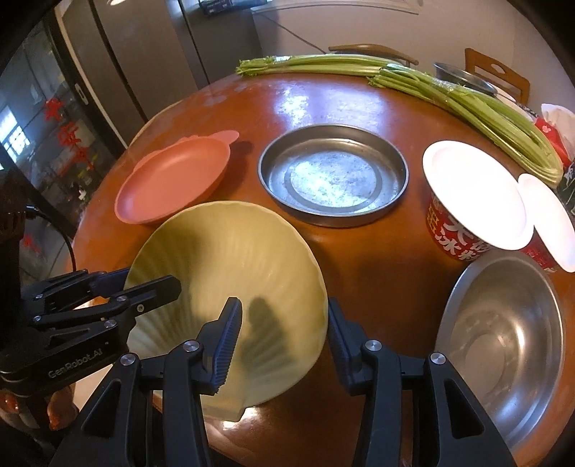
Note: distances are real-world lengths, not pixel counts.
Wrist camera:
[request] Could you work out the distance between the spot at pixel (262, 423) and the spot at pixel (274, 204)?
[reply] About 17.2 centimeters.
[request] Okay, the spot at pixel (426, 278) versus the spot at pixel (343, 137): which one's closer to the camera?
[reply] The spot at pixel (426, 278).
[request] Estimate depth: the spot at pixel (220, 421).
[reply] About 10.9 centimeters.
